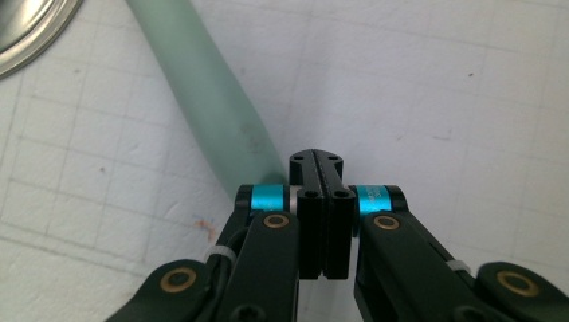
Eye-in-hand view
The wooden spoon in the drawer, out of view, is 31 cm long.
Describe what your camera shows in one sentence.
My black gripper with blue bands is closed over a white surface with faint grid lines, next to a pale green, tube-like object and the edge of a round, shiny metal item.
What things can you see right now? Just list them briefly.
Gripper jaws, a pale green long object, a round metal edge, a gridded white surface.
What's the z-distance of the spot at pixel (313, 103) from the camera, in cm?
12.1 centimetres
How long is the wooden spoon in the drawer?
The wooden spoon in the drawer is 31 cm long.
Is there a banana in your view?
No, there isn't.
Which has the larger distance to the camera, the spot at pixel (363, 235) or the point at pixel (201, 94)?
the point at pixel (201, 94)
